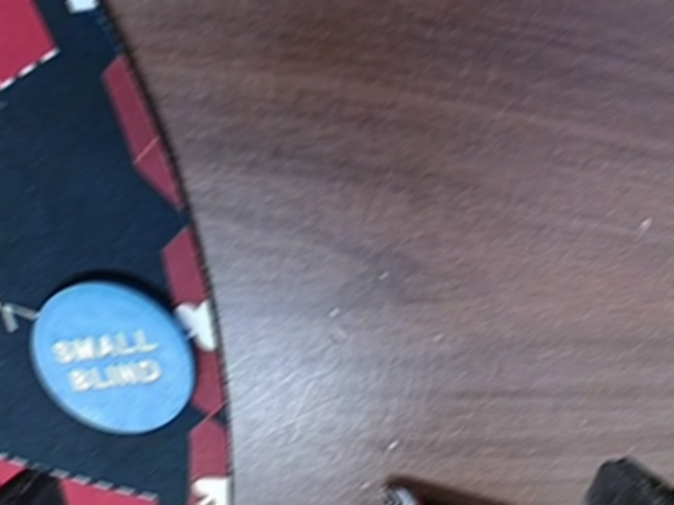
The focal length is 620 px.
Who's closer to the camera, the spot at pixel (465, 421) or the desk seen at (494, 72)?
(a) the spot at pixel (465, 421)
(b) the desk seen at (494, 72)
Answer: (b) the desk seen at (494, 72)
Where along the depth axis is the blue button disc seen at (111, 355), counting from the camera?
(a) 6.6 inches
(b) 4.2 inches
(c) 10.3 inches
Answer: (a) 6.6 inches
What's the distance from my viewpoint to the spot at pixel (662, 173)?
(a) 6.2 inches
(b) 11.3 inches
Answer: (a) 6.2 inches
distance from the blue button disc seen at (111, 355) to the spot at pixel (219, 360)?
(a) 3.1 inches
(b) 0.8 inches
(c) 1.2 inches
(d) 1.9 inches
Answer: (c) 1.2 inches
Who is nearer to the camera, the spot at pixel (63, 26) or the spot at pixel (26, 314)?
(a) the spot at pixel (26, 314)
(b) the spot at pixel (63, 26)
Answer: (b) the spot at pixel (63, 26)
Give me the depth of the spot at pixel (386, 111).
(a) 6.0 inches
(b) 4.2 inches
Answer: (a) 6.0 inches
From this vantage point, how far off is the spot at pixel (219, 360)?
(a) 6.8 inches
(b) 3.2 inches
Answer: (a) 6.8 inches
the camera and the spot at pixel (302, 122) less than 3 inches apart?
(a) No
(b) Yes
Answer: (a) No
